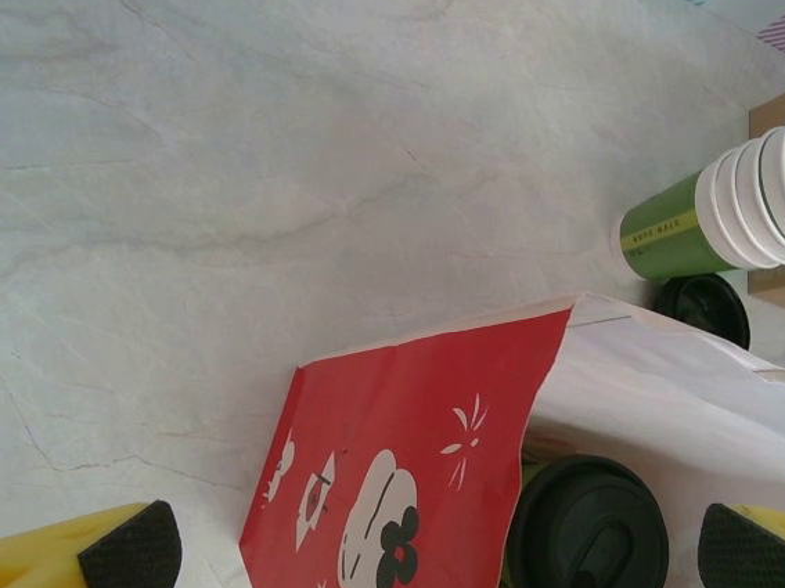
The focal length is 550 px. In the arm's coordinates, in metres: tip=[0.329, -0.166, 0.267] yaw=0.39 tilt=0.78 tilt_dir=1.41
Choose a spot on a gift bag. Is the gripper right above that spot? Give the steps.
Gift bag: at (389, 491)
Going straight down, the gripper lands at: (236, 465)
Offset right in the picture ≈ 0.012 m
Offset up in the picture ≈ 0.003 m
Picture right, in the arm's axes = (cos(yaw), sin(yaw)) = (cos(0.39), sin(0.39)) = (0.925, 0.380)
Picture up, in the arm's axes = (-sin(yaw), cos(yaw)) = (-0.380, 0.925)
Move = offset right · picture right + offset up · picture up = 0.012 · (0.925, 0.380) + 0.003 · (-0.380, 0.925) = (0.010, 0.007) m
New position = tip + move = (0.329, -0.166) + (0.010, 0.007) = (0.339, -0.159) m
Distance to move = √(0.010² + 0.007²) = 0.012 m
Lined up (within 0.02 m)? 0.012 < 0.02, so yes
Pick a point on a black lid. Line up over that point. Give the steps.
Black lid: at (702, 302)
Going straight down, the gripper lands at: (236, 465)
Offset right in the picture ≈ 0.367 m
Offset up in the picture ≈ 0.125 m
Picture right, in the arm's axes = (cos(yaw), sin(yaw)) = (cos(0.39), sin(0.39)) = (0.925, 0.380)
Picture up, in the arm's axes = (-sin(yaw), cos(yaw)) = (-0.380, 0.925)
Move = offset right · picture right + offset up · picture up = 0.367 · (0.925, 0.380) + 0.125 · (-0.380, 0.925) = (0.292, 0.255) m
New position = tip + move = (0.329, -0.166) + (0.292, 0.255) = (0.621, 0.089) m
Distance to move = √(0.292² + 0.255²) = 0.388 m
Lined up before the move (within 0.02 m)? 0.388 ≥ 0.02, so no
